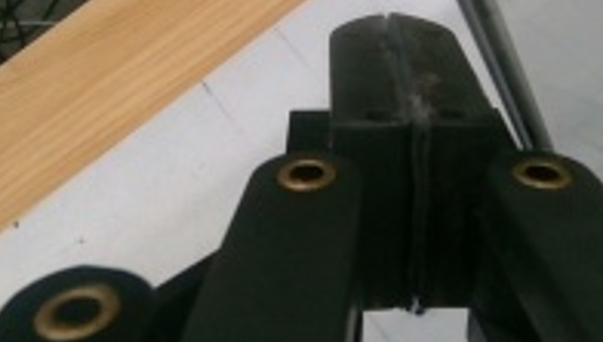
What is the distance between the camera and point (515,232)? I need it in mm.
The camera is separated from point (515,232) by 72 mm.
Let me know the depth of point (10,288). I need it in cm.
The z-distance from the camera to point (10,288) is 22.5 cm.
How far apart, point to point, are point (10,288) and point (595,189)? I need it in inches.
Taking depth into account, point (10,288) and point (595,189) are 7.9 in apart.
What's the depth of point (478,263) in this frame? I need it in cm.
In this image, the depth of point (478,263) is roughly 9.0 cm.
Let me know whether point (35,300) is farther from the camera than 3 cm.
yes
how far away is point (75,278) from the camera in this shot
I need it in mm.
The depth of point (75,278) is 69 mm.
